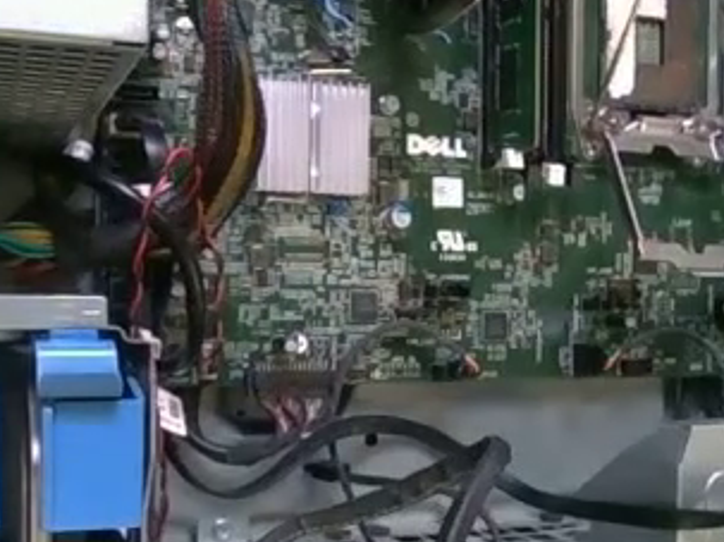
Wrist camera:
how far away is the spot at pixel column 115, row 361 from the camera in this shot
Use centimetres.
Approximately 18.8 centimetres.

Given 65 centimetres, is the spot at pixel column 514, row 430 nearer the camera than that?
Yep.

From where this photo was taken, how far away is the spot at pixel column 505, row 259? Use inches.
Approximately 15.4 inches.

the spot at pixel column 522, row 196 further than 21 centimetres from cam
Yep.

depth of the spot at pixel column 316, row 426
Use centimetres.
Approximately 34.7 centimetres.

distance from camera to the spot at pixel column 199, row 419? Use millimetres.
Approximately 343 millimetres.

